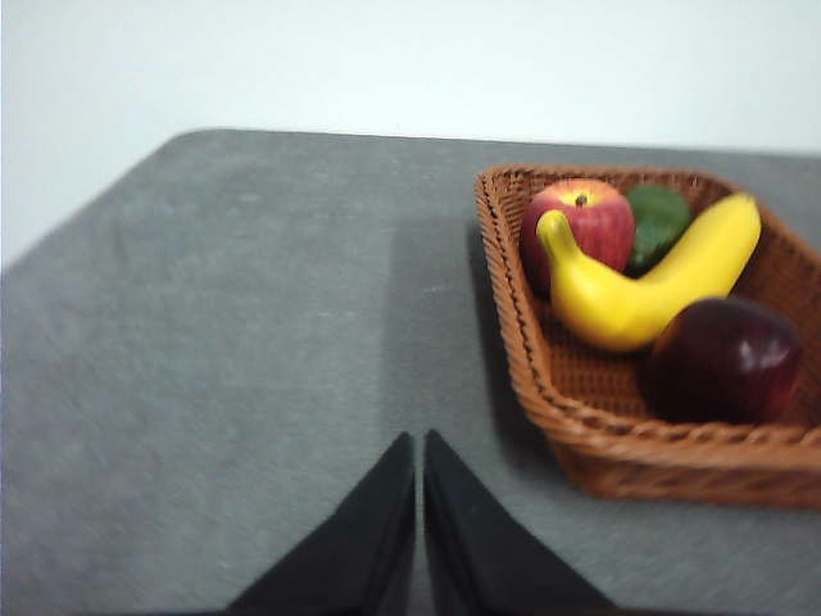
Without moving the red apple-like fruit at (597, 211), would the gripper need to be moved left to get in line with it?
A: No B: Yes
A: No
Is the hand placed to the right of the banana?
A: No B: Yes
A: No
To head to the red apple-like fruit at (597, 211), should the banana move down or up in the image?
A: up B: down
A: up
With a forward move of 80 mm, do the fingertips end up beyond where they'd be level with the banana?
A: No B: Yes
A: No
